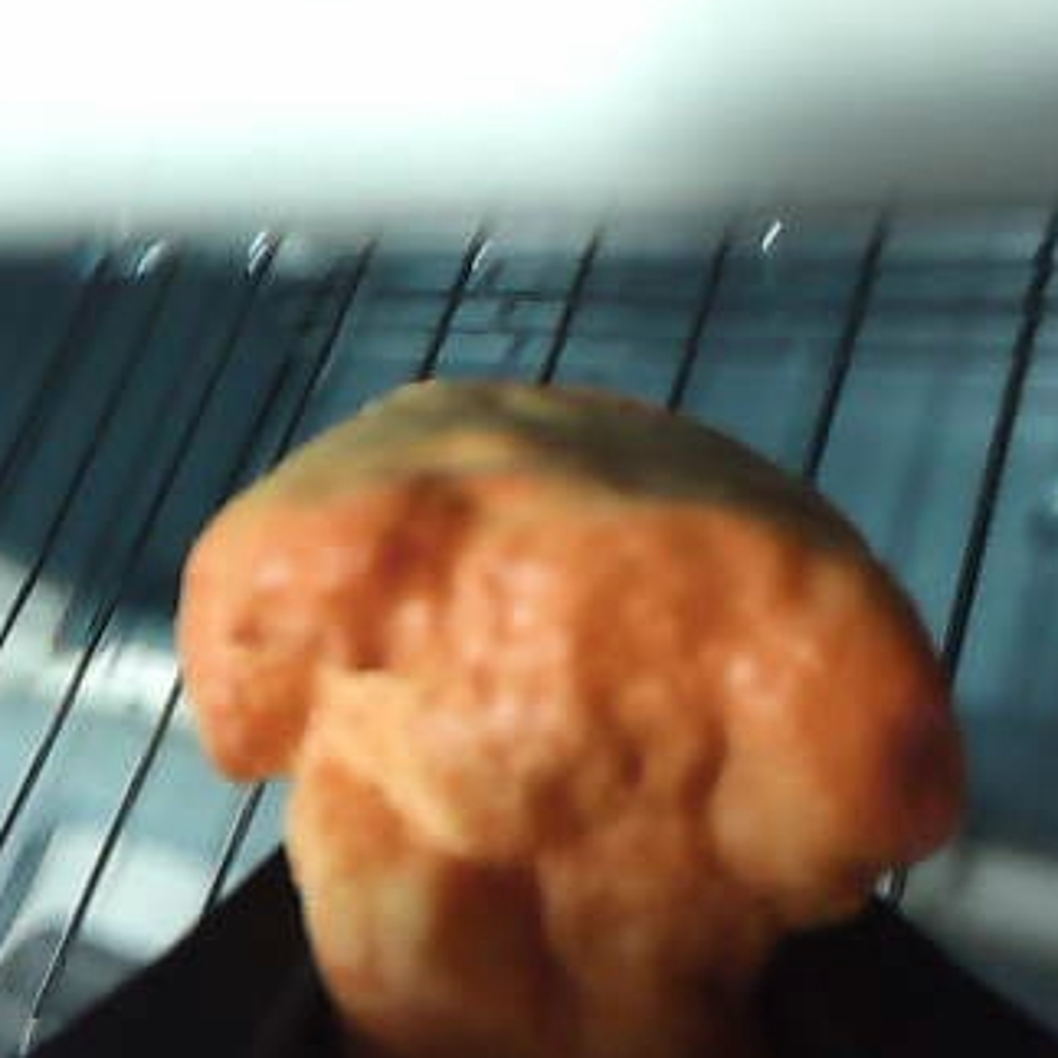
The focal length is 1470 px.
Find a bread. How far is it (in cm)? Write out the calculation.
Location: (561, 689)
Edges: (307, 930), (925, 636)
Size in pixels = √((925 - 307)² + (930 - 636)²) = 684 px
Actual size ≈ 3.9 cm
Depth = focal length × actual size / size in pixels = 1470 × 3.9 / 684 = 8.4 cm
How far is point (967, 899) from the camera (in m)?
0.21
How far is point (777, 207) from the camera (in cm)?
8.5
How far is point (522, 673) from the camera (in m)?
0.08
